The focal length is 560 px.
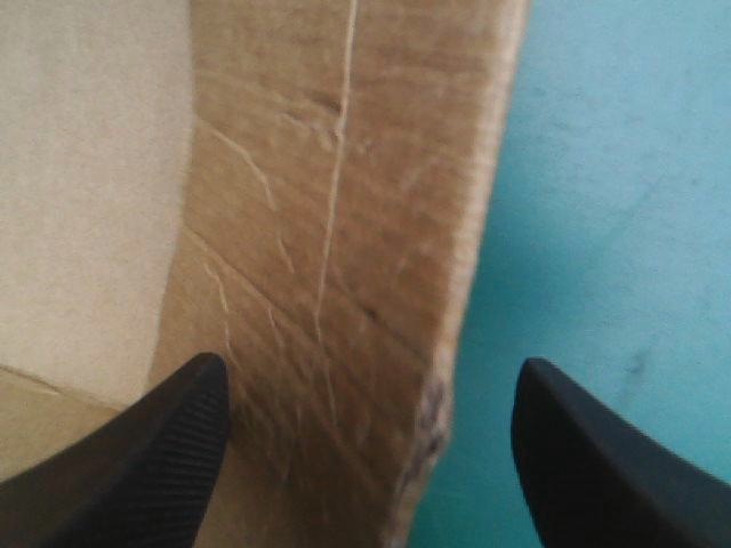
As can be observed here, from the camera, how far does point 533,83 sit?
17.5cm

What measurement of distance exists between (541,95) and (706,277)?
0.244 feet

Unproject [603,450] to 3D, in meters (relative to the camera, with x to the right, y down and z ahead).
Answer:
(0.035, 0.030, 0.084)

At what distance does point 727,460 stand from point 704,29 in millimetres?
131

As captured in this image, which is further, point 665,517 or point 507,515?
point 507,515

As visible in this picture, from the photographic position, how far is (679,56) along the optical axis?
0.17 metres

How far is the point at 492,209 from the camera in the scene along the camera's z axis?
182 millimetres

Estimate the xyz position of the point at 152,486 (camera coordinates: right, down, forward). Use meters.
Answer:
(-0.031, 0.035, 0.084)

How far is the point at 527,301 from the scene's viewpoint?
18.4cm

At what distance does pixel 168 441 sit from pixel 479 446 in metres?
0.13

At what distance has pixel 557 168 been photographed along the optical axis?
17.7 cm

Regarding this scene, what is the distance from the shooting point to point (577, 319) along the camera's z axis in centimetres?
18.2

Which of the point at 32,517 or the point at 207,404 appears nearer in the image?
the point at 32,517

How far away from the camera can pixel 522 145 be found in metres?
0.18

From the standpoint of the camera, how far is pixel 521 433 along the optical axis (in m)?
0.12

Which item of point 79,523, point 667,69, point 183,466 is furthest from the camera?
point 667,69
